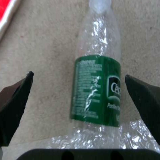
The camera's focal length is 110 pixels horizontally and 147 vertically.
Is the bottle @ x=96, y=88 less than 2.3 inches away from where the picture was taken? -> No.
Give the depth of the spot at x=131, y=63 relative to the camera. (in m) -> 0.149 meters.
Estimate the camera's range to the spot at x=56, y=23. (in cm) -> 18.1 centimeters.
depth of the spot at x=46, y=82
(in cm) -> 16.8 centimeters.
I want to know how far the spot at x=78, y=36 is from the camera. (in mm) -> 169 millimeters.
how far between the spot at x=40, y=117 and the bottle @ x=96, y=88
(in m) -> 0.106 meters.
